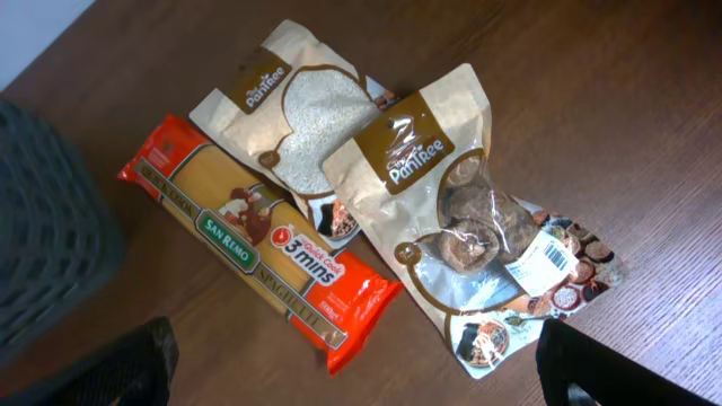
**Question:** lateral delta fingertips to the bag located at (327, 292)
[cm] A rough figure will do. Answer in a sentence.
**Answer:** The left/right displacement of the bag located at (327, 292) relative to the tool tip is 3 cm to the left.

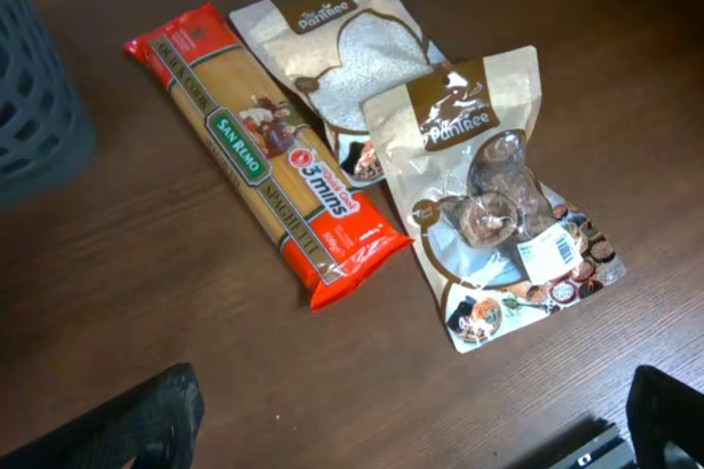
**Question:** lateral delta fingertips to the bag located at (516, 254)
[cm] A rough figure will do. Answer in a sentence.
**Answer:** The left/right displacement of the bag located at (516, 254) relative to the tool tip is 8 cm to the right.

